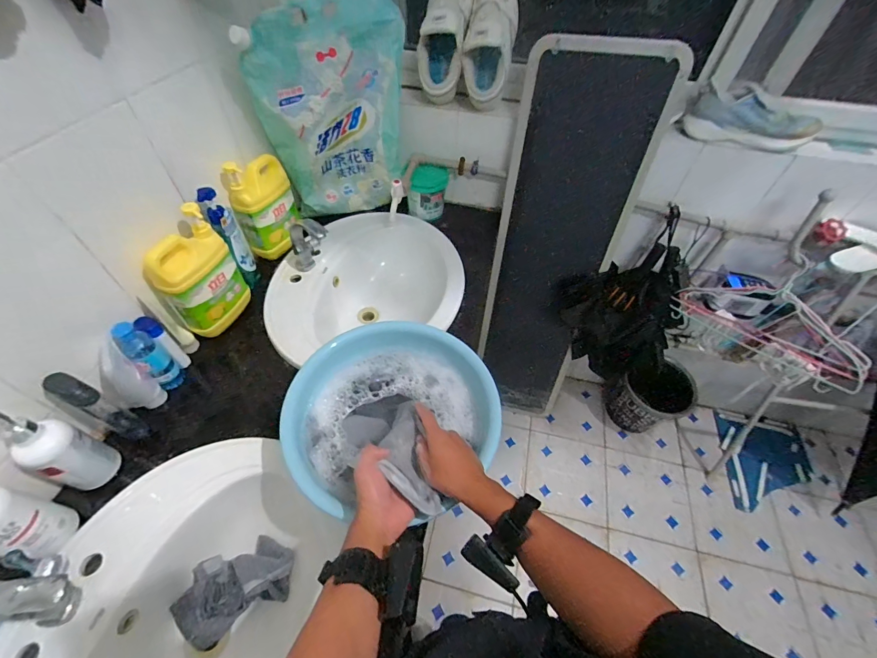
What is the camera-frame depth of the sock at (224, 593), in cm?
60.4
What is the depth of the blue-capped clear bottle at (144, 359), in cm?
67.3
